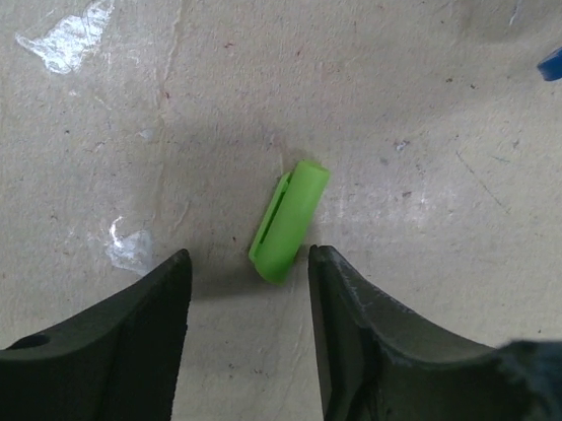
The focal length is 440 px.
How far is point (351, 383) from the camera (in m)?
0.084
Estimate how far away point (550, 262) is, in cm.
17.0
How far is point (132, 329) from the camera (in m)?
0.082
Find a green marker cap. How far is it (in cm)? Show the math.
Position in the image: (281, 233)
Edges: (263, 276), (312, 162)
Apparent size = √((312 - 263)² + (276 - 162)²) = 124 px
True size ≈ 4.3 cm
Distance = focal length × true size / apparent size = 440 × 4.3 / 124 = 15.3 cm
